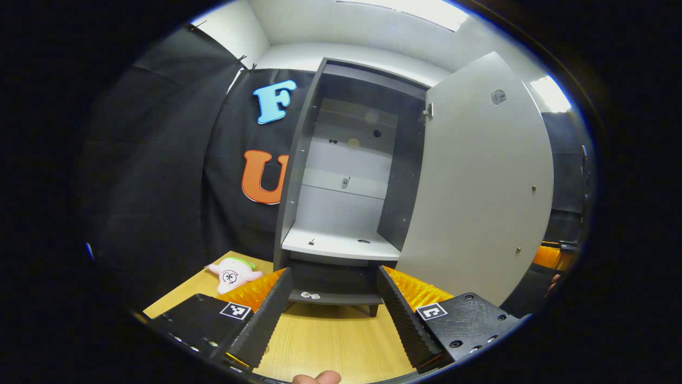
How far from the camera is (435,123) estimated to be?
1.233ft

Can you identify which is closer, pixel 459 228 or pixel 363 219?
pixel 459 228

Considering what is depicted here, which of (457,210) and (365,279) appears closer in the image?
(457,210)

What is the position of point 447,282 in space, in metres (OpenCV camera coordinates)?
(0.201, 0.192, 0.236)

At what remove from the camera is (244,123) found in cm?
77.4

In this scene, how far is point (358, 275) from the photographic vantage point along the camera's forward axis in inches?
22.60

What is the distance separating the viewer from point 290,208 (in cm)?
42.9

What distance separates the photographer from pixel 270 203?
77.4 centimetres

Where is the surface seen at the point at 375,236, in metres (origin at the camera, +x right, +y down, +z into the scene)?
(0.126, 0.184, 0.605)

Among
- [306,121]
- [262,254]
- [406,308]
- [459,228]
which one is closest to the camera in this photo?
[406,308]

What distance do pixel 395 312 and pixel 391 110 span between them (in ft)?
2.44

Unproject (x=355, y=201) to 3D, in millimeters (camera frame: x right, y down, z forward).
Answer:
(55, 42, 655)

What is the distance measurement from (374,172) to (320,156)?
220 mm

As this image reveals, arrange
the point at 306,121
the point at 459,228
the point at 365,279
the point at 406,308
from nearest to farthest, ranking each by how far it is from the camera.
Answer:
the point at 406,308 < the point at 459,228 < the point at 306,121 < the point at 365,279

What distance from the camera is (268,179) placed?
2.557 ft

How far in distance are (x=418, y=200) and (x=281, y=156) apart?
2.164 ft

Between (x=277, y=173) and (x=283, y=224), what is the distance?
0.49 metres

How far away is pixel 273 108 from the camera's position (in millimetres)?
817

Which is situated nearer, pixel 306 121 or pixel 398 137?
pixel 306 121

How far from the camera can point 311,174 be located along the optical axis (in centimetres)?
63.8

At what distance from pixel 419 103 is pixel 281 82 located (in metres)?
0.85

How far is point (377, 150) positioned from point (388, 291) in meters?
0.64

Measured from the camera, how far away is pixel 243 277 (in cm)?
45.5
